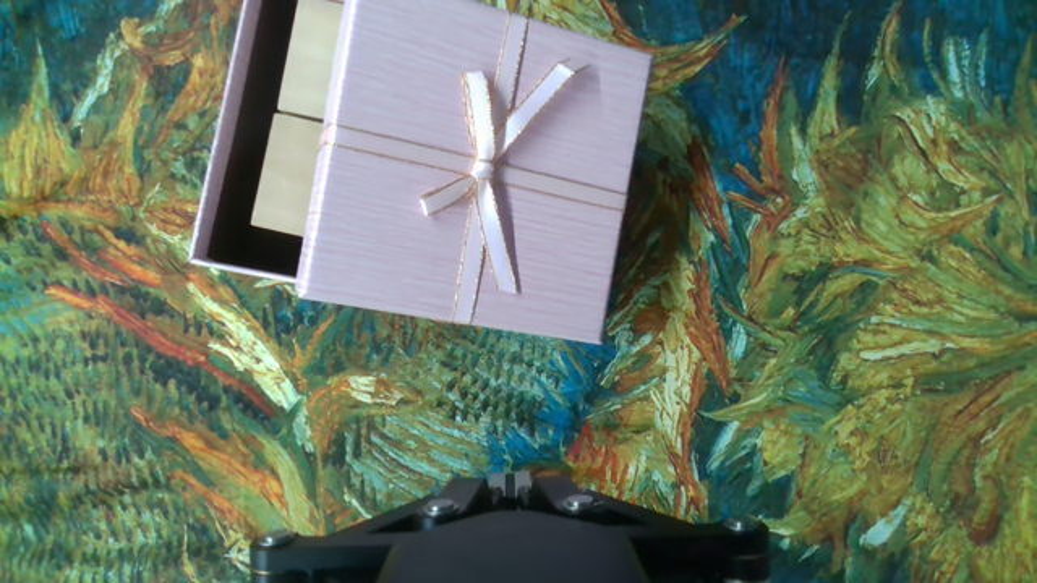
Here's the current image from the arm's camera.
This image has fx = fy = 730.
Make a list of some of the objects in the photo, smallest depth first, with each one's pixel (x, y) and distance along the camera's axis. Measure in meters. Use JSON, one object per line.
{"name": "pink gift box lid", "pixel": [401, 65], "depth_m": 0.333}
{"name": "cream rectangular block", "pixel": [285, 188], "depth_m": 0.367}
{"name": "cream rectangular block", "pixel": [307, 78], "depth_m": 0.368}

